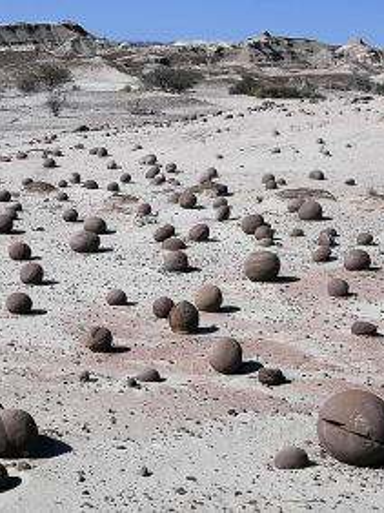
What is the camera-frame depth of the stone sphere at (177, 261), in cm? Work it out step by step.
Edges: (163, 262), (188, 262)
Real size across the view: about 31.6 cm
Size in pixels = 188 - 163 = 25 px
Focal length: about 770 px
Depth = focal length * real size / size in pixels = 770 * 31.6 / 25 = 973.3 cm
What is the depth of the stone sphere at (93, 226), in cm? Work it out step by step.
Edges: (83, 225), (107, 225)
Real size across the view: about 35.6 cm
Size in pixels = 107 - 83 = 24 px
Depth = focal length * real size / size in pixels = 770 * 35.6 / 24 = 1142.2 cm
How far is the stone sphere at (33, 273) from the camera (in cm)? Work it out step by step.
Edges: (19, 273), (44, 273)
Real size across the view: about 29.2 cm
Size in pixels = 44 - 19 = 25 px
Depth = focal length * real size / size in pixels = 770 * 29.2 / 25 = 899.4 cm
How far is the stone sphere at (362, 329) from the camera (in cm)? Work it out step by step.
Edges: (350, 327), (377, 328)
Real size across the view: about 25.5 cm
Size in pixels = sqrt((377 - 350)^2 + (328 - 327)^2) = 27 px
Depth = focal length * real size / size in pixels = 770 * 25.5 / 27 = 727.2 cm
